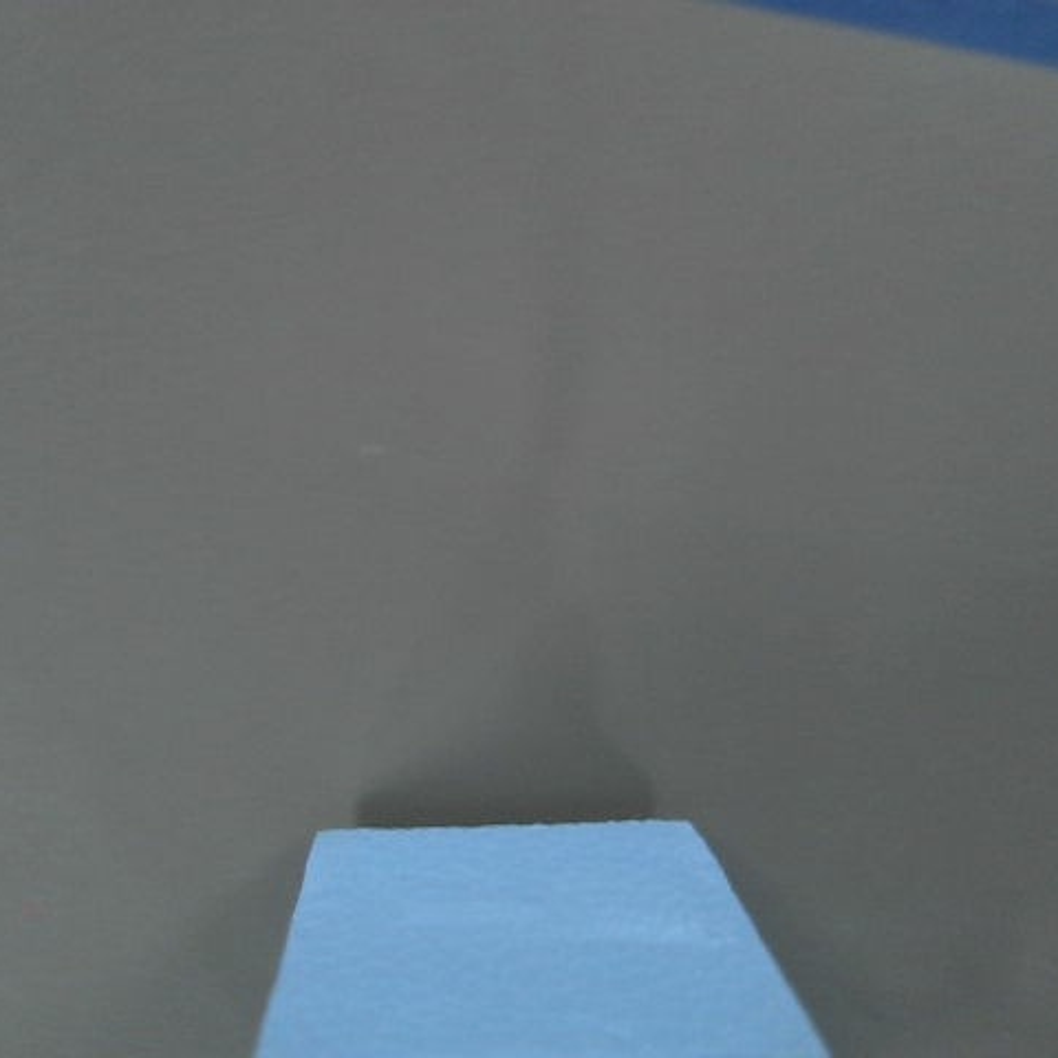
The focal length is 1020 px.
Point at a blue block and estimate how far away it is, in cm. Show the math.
Position in the image: (580, 937)
Edge pixels: (289, 940), (759, 940)
Size in pixels = 759 − 289 = 470 px
Physical size ≈ 5.9 cm
Distance = focal length × physical size / size in pixels = 1020 × 5.9 / 470 = 12.8 cm
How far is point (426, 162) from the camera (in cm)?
16.1
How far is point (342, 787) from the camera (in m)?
0.17
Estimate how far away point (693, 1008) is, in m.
0.11
